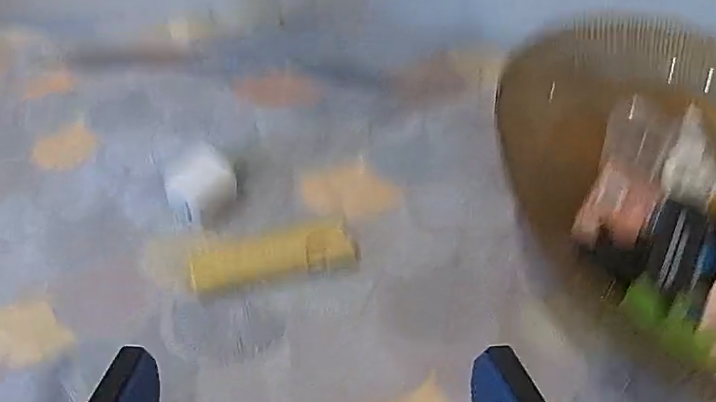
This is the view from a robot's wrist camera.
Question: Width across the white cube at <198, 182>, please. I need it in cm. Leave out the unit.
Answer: 3.7

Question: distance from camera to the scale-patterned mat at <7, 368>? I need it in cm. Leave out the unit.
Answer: 23.7

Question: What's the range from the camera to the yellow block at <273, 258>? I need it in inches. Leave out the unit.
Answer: 10.6

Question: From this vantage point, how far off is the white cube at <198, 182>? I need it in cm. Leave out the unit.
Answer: 29.1

